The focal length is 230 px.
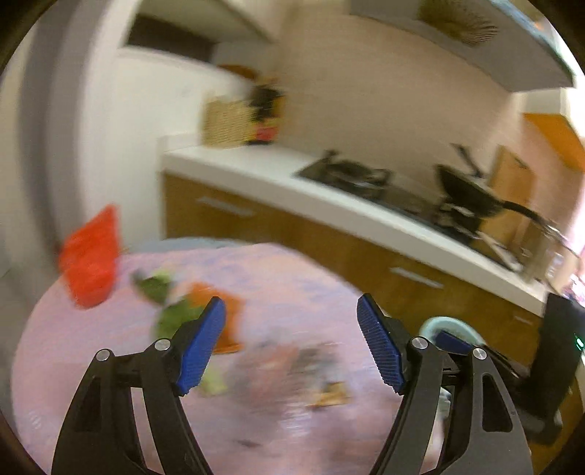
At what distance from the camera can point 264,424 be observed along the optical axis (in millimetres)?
170

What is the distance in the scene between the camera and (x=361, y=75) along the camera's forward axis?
0.731 m

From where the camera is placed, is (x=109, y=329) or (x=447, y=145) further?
(x=447, y=145)

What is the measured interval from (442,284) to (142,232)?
0.791 m

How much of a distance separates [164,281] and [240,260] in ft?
0.442

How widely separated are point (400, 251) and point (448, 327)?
284 millimetres

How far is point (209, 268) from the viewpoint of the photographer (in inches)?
13.26

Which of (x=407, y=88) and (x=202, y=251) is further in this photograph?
(x=407, y=88)

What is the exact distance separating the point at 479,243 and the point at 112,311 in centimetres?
89.6

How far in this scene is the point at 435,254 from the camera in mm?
411

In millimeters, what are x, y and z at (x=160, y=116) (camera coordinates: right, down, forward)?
(-322, -306, 415)

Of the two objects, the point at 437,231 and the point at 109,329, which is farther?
the point at 437,231

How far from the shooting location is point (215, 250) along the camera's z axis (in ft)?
1.227

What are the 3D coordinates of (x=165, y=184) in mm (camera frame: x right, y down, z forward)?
(-344, -156, 527)

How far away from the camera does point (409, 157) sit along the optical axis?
0.839m

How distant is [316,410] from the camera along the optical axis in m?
0.195

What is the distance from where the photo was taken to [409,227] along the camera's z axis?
441 millimetres
